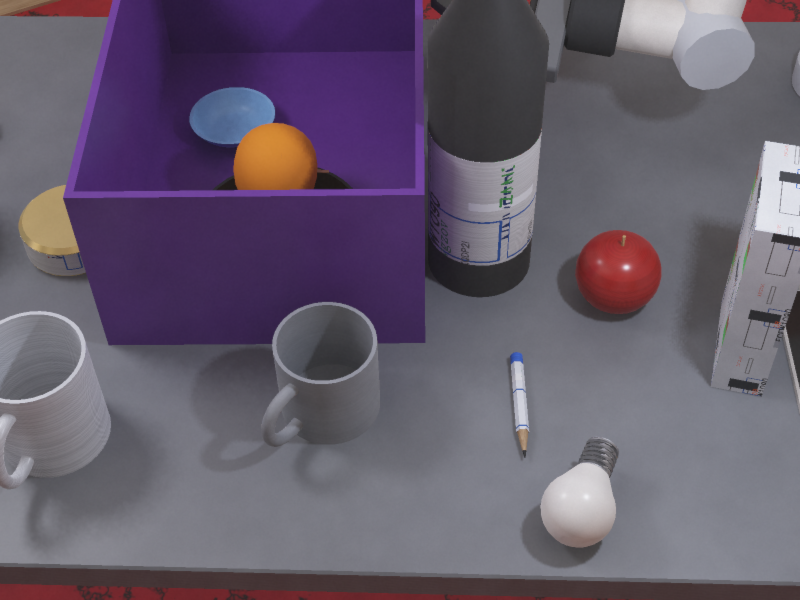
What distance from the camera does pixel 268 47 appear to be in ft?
4.175

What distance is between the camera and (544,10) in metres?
1.052

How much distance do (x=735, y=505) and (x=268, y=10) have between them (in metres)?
0.651

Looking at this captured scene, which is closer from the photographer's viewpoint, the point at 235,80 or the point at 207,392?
the point at 207,392

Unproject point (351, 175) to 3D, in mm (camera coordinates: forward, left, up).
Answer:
(1160, 44, 114)

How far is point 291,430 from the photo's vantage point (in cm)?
95.2

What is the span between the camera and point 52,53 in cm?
128.8

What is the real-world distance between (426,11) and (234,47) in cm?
116.7

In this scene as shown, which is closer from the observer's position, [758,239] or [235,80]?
[758,239]

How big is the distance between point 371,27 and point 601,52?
0.285m

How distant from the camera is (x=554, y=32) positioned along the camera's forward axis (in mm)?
1046

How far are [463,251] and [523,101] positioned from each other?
15.9cm

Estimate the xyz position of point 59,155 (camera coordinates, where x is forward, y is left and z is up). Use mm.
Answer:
(1188, 320, 136)

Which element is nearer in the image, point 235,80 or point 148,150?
point 148,150

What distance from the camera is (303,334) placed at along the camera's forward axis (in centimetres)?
97.9

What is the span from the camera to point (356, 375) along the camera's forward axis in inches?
36.17

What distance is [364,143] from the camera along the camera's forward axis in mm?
1187

